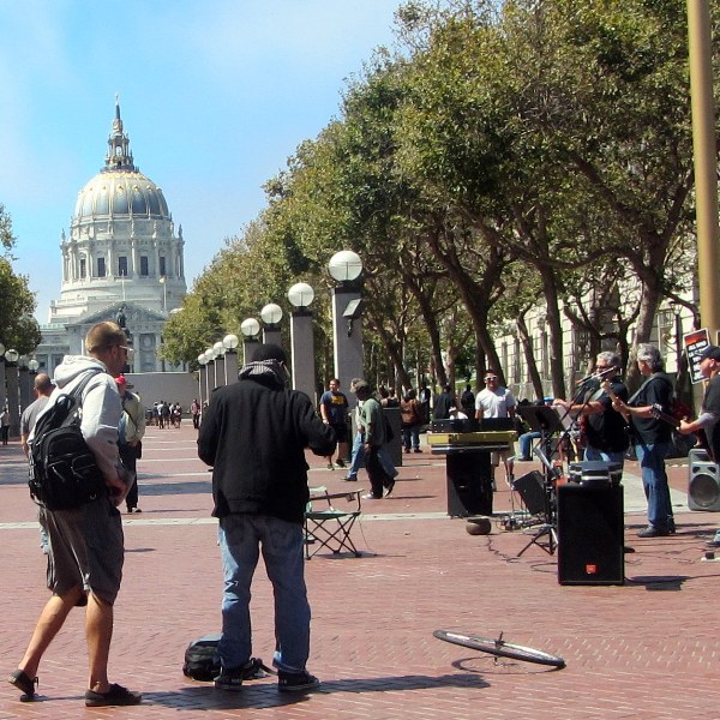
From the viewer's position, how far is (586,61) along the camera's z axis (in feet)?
77.0

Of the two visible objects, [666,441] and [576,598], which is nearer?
[576,598]

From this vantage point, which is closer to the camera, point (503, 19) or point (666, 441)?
point (666, 441)

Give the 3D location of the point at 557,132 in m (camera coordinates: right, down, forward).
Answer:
(3.17, -3.65, 23.92)

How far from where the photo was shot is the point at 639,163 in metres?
27.1

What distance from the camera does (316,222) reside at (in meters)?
37.9

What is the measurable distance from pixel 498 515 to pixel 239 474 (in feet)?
28.5

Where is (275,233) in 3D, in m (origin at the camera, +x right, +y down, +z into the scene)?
(-2.79, -4.18, 49.16)

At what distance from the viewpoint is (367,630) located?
892cm

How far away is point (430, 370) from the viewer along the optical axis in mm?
75062

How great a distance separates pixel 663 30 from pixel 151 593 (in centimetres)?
1565

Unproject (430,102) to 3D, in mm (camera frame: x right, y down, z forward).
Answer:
(1163, -4264, 24672)

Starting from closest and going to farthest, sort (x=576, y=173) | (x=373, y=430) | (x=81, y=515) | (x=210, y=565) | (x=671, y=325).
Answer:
(x=81, y=515)
(x=210, y=565)
(x=373, y=430)
(x=576, y=173)
(x=671, y=325)

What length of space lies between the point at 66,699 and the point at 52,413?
1.39m

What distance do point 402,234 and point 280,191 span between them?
23383mm

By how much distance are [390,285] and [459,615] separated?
3689 cm

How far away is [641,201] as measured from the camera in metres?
27.0

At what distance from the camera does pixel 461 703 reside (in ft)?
22.3

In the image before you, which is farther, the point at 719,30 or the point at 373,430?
the point at 719,30

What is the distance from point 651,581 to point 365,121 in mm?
24828

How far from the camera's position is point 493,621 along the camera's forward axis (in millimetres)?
9109

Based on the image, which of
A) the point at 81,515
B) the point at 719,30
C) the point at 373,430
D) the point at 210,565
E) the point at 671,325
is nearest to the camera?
the point at 81,515

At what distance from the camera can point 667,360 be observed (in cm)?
4503
